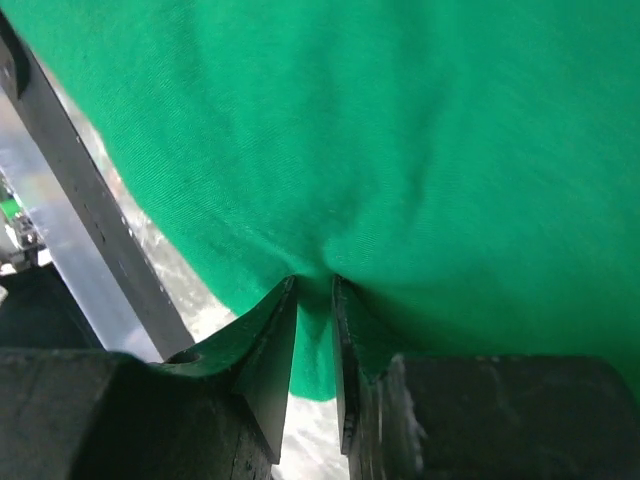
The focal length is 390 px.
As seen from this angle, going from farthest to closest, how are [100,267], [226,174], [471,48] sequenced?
[100,267]
[226,174]
[471,48]

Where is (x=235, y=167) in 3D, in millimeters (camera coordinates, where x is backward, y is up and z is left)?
(-147, 26, 34)

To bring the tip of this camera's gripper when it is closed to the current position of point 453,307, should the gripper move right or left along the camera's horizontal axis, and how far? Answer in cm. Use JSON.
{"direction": "right", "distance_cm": 4.3}

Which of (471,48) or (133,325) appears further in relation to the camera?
(133,325)

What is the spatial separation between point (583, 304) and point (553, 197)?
0.092 ft

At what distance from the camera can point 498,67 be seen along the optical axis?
84mm

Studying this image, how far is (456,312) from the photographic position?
119 millimetres

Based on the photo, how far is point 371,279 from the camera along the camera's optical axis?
0.133m

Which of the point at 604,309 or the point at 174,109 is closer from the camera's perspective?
the point at 604,309

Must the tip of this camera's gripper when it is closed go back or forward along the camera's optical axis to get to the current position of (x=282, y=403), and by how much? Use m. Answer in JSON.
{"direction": "back", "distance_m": 0.018}

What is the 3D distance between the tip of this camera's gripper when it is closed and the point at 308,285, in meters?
0.005

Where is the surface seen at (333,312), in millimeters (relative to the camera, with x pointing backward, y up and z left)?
(-140, -26, -2)

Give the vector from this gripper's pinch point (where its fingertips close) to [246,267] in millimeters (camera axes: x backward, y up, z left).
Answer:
(-22, 6, 30)

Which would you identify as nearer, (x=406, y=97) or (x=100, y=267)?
(x=406, y=97)

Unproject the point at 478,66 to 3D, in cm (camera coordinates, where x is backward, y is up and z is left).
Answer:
(-8.6, 3.8, -3.3)

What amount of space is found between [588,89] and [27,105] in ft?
1.528

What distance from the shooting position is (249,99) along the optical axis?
12.9cm

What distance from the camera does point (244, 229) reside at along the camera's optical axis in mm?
157

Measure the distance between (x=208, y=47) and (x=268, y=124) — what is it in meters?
0.034

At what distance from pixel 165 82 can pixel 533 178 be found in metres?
0.134

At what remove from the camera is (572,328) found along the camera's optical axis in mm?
99

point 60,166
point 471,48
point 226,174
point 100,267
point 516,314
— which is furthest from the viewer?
point 100,267

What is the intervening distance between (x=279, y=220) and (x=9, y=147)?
59.4cm

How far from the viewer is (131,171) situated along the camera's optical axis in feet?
0.580

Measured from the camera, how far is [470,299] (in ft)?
0.375

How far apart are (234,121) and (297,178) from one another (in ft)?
0.104

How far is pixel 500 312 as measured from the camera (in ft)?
0.361
